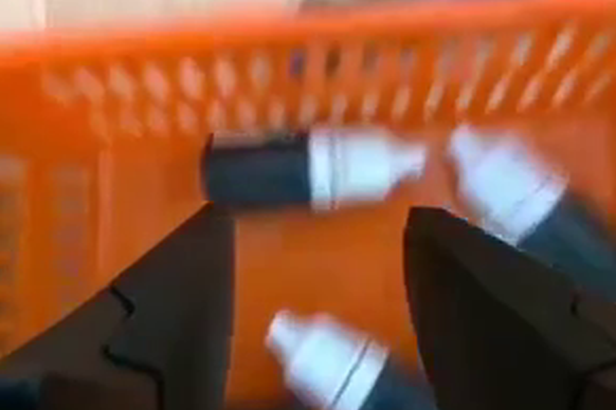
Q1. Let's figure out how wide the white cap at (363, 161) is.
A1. 1.6cm

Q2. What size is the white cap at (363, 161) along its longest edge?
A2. 2.6cm

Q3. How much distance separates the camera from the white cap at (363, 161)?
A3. 15.1cm

